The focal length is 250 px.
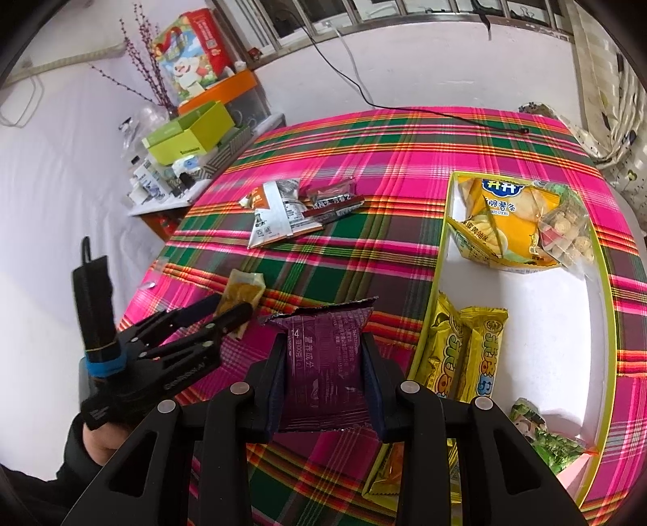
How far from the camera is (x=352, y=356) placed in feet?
0.348

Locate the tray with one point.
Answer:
(441, 267)

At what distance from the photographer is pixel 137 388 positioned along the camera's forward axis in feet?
0.366

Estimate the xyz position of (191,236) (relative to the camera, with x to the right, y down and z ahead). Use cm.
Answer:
(-23.9, -7.2, 40.5)

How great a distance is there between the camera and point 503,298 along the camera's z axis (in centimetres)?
15.6

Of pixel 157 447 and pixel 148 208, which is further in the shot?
pixel 148 208

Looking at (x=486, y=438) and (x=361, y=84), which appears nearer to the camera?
(x=486, y=438)

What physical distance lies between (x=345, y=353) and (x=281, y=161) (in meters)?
0.428

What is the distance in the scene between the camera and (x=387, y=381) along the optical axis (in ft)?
0.275

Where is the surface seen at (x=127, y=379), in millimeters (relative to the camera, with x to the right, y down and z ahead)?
(-129, 69, 116)

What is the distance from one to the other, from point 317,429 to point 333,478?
8.2 centimetres

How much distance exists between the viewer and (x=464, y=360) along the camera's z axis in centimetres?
13.1

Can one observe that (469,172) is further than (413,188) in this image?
No

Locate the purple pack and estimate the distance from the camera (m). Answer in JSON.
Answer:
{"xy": [324, 364], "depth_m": 0.105}

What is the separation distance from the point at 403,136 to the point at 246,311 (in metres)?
0.355

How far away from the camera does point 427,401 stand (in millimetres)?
69

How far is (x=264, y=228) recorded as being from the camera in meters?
0.270

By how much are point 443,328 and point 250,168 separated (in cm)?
48.2

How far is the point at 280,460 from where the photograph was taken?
152 mm
